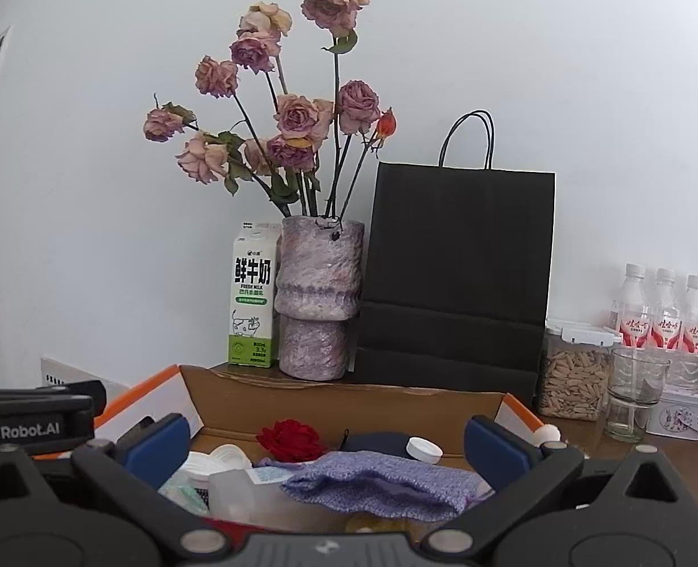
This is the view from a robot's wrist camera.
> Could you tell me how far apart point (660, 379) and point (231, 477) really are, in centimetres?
About 51.4 cm
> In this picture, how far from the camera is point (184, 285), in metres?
About 0.816 m
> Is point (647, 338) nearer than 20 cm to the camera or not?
No
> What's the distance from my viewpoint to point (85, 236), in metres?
About 0.915 m
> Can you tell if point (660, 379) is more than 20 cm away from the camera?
Yes
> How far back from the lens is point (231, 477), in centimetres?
About 20.2 cm
